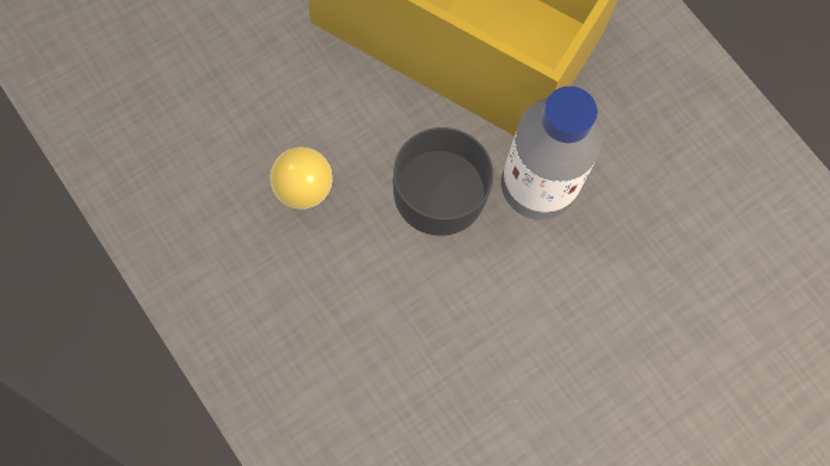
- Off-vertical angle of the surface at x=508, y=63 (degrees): 1°
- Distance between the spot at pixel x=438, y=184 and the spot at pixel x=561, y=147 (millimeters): 112 millimeters
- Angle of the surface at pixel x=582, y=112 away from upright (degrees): 90°
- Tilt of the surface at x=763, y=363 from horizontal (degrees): 0°
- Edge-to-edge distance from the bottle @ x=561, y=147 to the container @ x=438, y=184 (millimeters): 10 millimeters
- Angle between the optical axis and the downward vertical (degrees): 20°
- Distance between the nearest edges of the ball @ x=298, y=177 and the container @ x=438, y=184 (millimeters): 39 millimeters
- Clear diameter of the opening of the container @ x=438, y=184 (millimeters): 61 millimeters
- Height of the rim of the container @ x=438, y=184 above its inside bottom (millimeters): 31 millimeters
